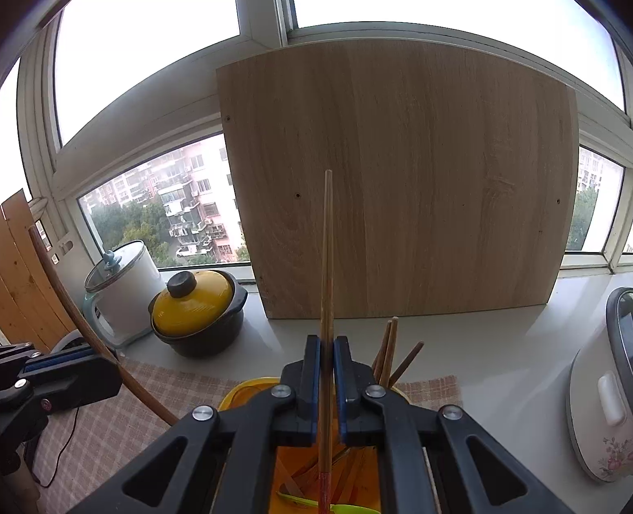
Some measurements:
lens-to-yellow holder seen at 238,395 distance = 16.8 cm.
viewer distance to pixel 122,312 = 37.0 cm.
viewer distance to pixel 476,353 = 29.9 cm.
